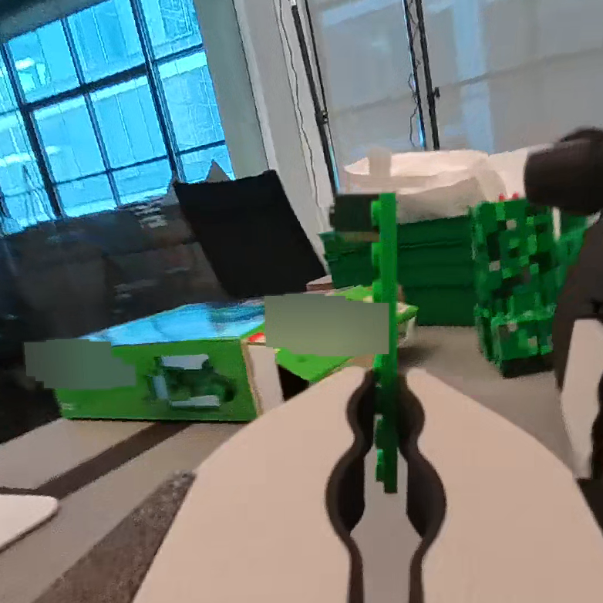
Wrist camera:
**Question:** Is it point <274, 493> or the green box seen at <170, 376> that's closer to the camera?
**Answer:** Point <274, 493>

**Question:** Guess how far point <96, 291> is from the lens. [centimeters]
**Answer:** ~392.6 centimeters

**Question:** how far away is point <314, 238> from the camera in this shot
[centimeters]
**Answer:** ~493.2 centimeters

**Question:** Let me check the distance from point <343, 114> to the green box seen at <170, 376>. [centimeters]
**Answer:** ~448.4 centimeters

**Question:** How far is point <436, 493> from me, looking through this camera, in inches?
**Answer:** ~3.4 inches

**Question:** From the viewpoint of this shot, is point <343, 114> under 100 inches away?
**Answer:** Nope

